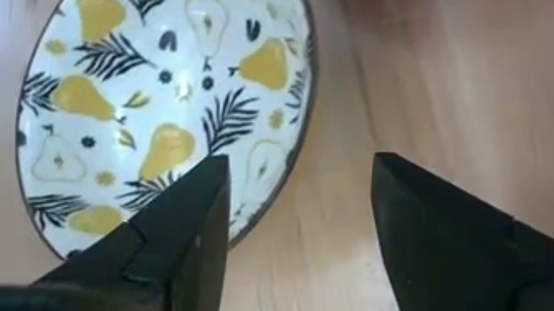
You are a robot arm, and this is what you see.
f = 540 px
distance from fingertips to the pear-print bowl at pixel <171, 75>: 12.4 centimetres
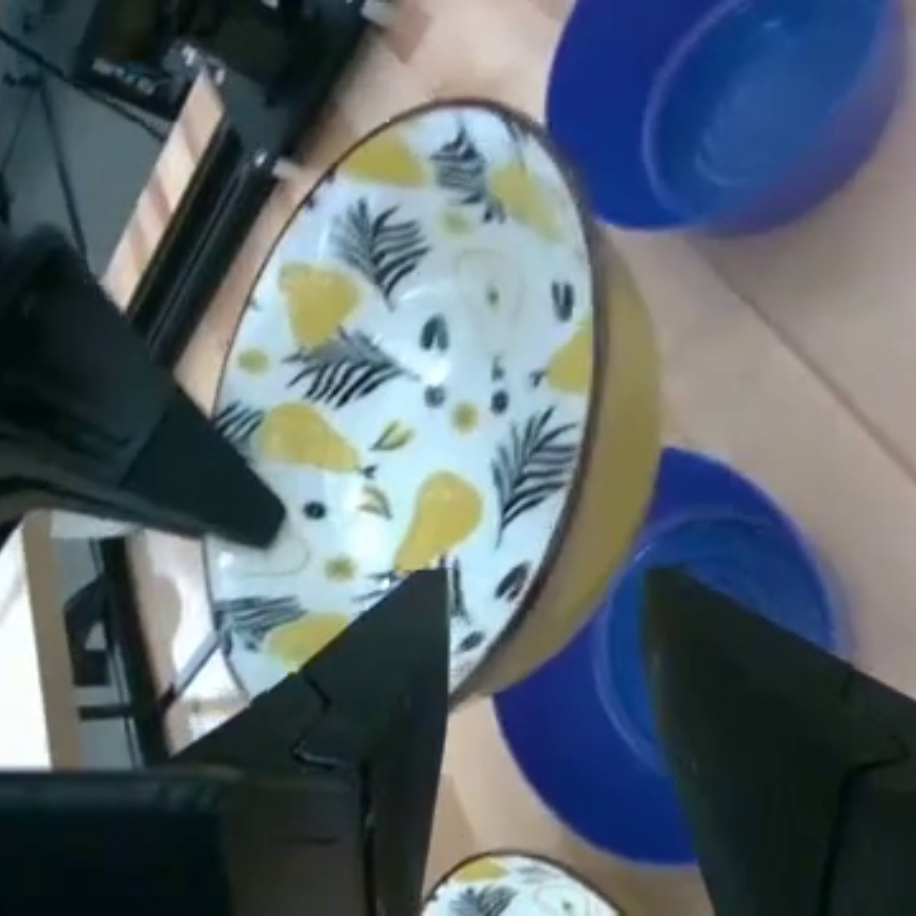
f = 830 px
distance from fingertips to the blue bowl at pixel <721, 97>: 25.4 centimetres
